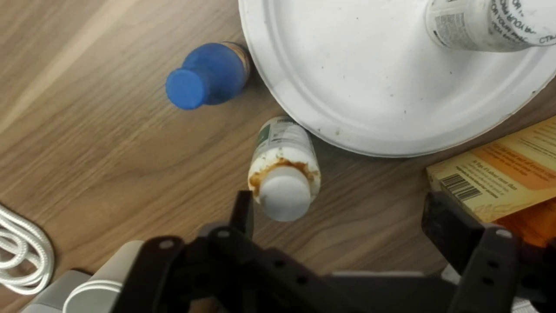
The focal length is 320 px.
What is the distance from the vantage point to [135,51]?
227 mm

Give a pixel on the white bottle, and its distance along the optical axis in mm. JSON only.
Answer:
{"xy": [460, 26], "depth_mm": 174}

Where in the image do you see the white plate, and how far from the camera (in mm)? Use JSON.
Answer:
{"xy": [369, 95], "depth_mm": 233}

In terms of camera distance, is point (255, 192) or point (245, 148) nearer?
point (255, 192)

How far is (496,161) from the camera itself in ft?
0.723

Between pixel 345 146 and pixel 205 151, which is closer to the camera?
pixel 345 146

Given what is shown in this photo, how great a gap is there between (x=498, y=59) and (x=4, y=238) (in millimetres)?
419

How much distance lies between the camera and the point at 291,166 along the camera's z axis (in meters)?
0.172

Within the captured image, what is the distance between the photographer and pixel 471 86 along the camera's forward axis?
8.96 inches

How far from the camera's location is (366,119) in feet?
0.763

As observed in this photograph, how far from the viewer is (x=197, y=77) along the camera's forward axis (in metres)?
0.125

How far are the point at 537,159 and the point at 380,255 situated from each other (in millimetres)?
142

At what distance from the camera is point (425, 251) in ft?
0.931

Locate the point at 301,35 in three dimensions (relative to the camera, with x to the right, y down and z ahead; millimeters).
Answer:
(15, -84, 217)

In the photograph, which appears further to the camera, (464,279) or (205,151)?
(205,151)

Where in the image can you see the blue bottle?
(213,74)

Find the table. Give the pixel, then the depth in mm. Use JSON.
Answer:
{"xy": [130, 174], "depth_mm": 261}

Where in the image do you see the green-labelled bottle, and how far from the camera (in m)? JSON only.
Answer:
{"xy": [284, 169], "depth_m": 0.162}

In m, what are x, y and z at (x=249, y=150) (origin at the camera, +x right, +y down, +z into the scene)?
(-0.023, -0.006, 0.252)

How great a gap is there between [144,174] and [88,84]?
79 mm

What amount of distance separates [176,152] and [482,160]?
22.9 cm

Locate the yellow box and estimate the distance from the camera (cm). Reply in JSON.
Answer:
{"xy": [495, 169], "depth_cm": 21.3}

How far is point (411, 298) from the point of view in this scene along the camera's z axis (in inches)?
3.42
